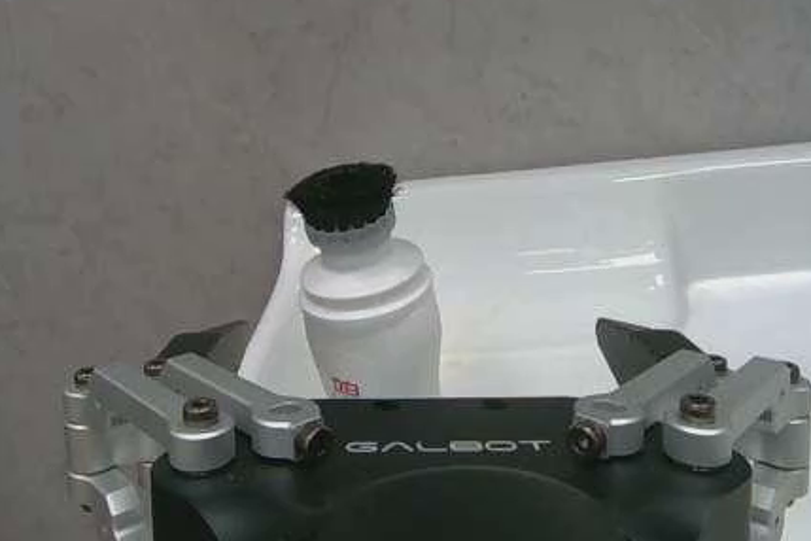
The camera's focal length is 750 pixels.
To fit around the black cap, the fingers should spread 27 millimetres.
